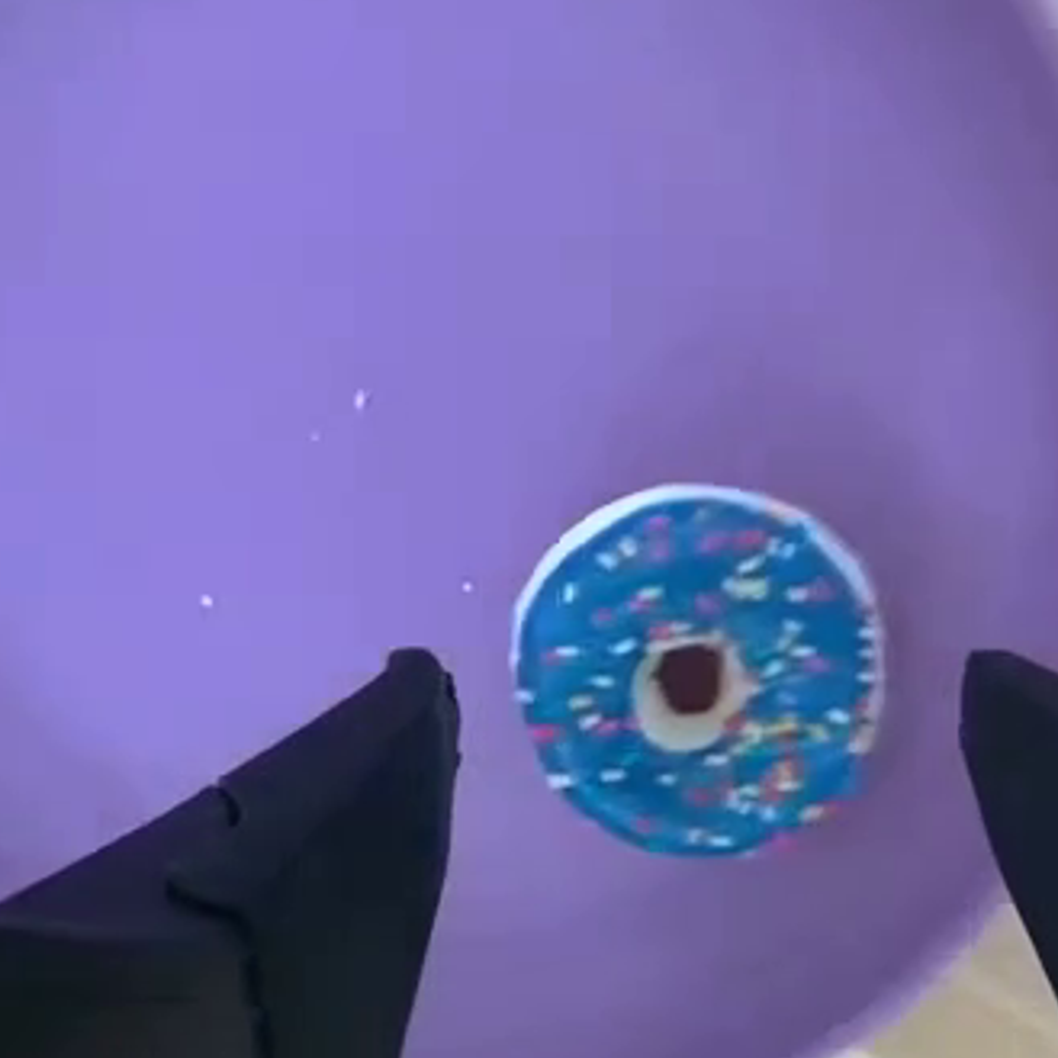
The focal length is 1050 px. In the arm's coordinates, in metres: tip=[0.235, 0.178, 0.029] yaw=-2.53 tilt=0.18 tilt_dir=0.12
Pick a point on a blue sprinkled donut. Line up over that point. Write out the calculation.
Blue sprinkled donut: at (699, 628)
Spot straight below the gripper: (738, 611)
Offset right in the image: about -0.005 m
Offset up in the image: about -0.003 m
Image right, in the arm's axes = (cos(yaw), sin(yaw)) = (cos(-2.53), sin(-2.53)) = (-0.819, -0.574)
Image up, in the arm's axes = (-sin(yaw), cos(yaw)) = (0.574, -0.819)
Move = offset right * image right + offset up * image up = -0.005 * (-0.819, -0.574) + (-0.003) * (0.574, -0.819) = (0.002, 0.005) m
New position = tip + move = (0.235, 0.178) + (0.002, 0.005) = (0.237, 0.183) m
Distance to move = sqrt(0.002^2 + 0.005^2) = 0.005 m
Already lined up (within 0.02 m)? 0.005 < 0.02, so yes
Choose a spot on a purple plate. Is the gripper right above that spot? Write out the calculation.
Purple plate: at (194, 265)
Spot straight below the gripper: (738, 611)
Offset right in the image: about -0.075 m
Offset up in the image: about 0.041 m
Image right, in the arm's axes = (cos(yaw), sin(yaw)) = (cos(-2.53), sin(-2.53)) = (-0.819, -0.574)
Image up, in the arm's axes = (-sin(yaw), cos(yaw)) = (0.574, -0.819)
Move = offset right * image right + offset up * image up = -0.075 * (-0.819, -0.574) + 0.041 * (0.574, -0.819) = (0.085, 0.009) m
New position = tip + move = (0.235, 0.178) + (0.085, 0.009) = (0.320, 0.187) m
Distance to move = sqrt(0.085^2 + 0.009^2) = 0.085 m
Lined up (within 0.02 m)? 0.085 >= 0.02, so no
